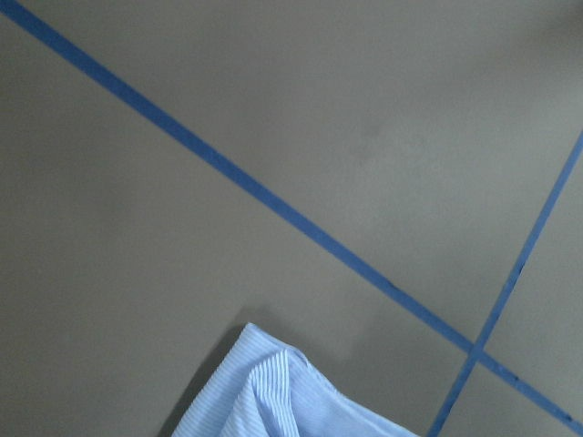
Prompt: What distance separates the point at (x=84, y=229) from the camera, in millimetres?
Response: Its depth is about 237 mm.

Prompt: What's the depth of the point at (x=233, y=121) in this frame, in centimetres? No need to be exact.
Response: The point at (x=233, y=121) sits about 27 cm away.

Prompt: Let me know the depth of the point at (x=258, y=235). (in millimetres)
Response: Close to 273 mm.

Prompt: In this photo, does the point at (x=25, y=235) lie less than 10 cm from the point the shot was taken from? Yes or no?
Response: No

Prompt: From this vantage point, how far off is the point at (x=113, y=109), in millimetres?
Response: Its depth is about 243 mm.

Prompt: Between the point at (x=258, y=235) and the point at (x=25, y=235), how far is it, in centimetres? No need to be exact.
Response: Estimated: 13 cm.

